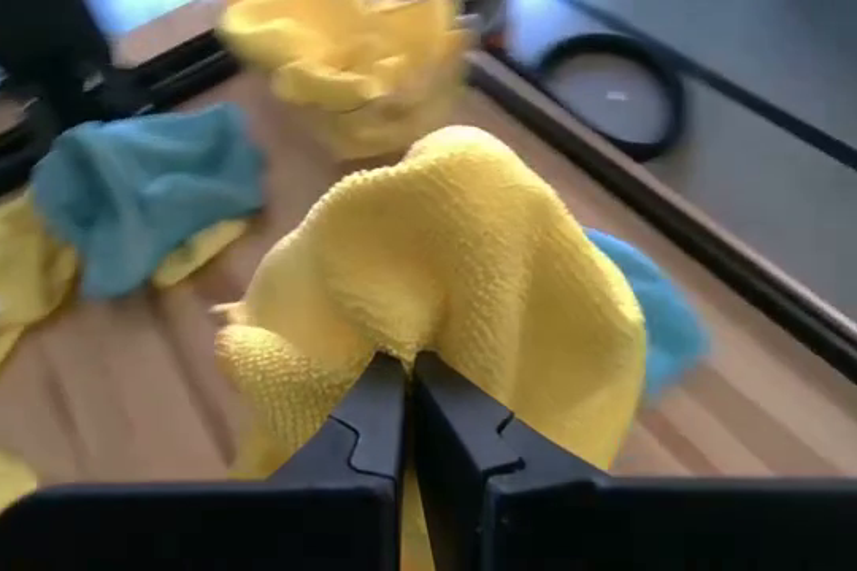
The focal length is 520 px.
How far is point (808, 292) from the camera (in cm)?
39.7
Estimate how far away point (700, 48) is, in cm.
182.1
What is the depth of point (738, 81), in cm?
172.3
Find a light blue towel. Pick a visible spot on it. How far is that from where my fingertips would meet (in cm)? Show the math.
Where the fingertips would meet: at (413, 374), depth ≈ 10.9 cm
Light blue towel: at (143, 180), depth ≈ 44.2 cm
Forward = object depth - fingertip depth = 44.2 - 10.9 = 33.3 cm
Right of the fingertips ≈ -20.1 cm
Down from the fingertips ≈ -11.0 cm
Distance = √(forward² + right² + down²) = √(33.3² + (-20.1)² + (-11.0)²) = 40.4 cm
